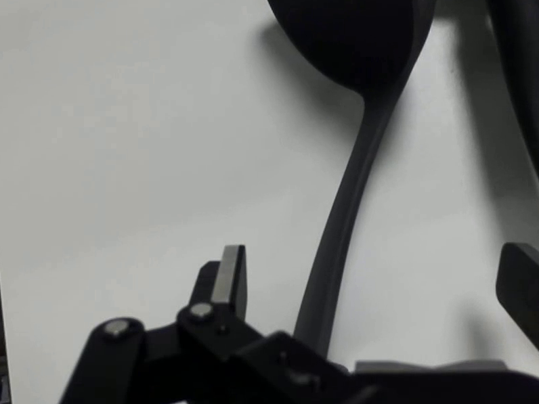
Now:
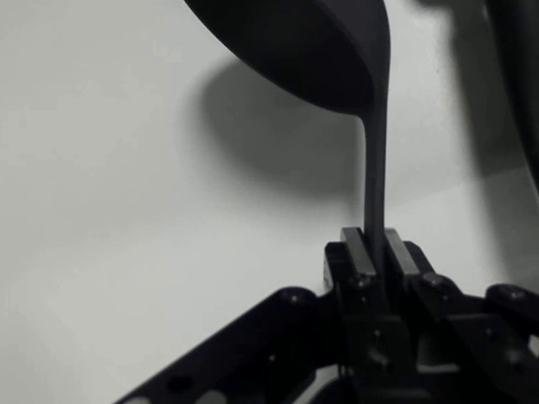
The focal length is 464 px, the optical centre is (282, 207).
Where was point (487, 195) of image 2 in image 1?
[492, 190]
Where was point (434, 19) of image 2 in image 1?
[442, 29]
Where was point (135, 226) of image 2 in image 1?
[159, 217]
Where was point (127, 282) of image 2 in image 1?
[151, 270]
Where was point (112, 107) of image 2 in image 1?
[140, 108]
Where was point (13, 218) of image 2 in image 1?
[43, 210]
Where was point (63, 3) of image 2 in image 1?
[97, 13]
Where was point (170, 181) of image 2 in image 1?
[194, 175]
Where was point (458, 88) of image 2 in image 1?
[465, 90]
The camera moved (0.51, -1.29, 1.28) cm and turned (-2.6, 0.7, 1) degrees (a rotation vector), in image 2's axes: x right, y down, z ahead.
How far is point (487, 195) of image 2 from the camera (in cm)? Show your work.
Match in image 1: (492, 190)
Lens distortion: small
With the camera's turn undone = (492, 190) rotated by (2.6, -0.7, -1) degrees = (485, 165)
Disparity in y = 165 - 195 = -30 px
Pixels from centre = 165 - 207 = -42 px
Depth = (focal length * move down - pixels from centre * move ahead) / disparity = (464 * (-1.29) - (-42) * 1.28) / (-30) = (-598.56 - (-53.76)) / (-30) = -544.8 / (-30) = 18.2 cm
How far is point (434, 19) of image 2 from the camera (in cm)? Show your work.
Match in image 1: (442, 29)
Lens distortion: small
With the camera's turn undone = (442, 29) rotated by (2.6, -0.7, -1) degrees = (435, 2)
Disparity in y = 2 - 19 = -17 px
Pixels from centre = 2 - 207 = -205 px
Depth = (focal length * move down - pixels from centre * move ahead) / disparity = (464 * (-1.29) - (-205) * 1.28) / (-17) = (-598.56 - (-262.4)) / (-17) = -336.16 / (-17) = 19.8 cm
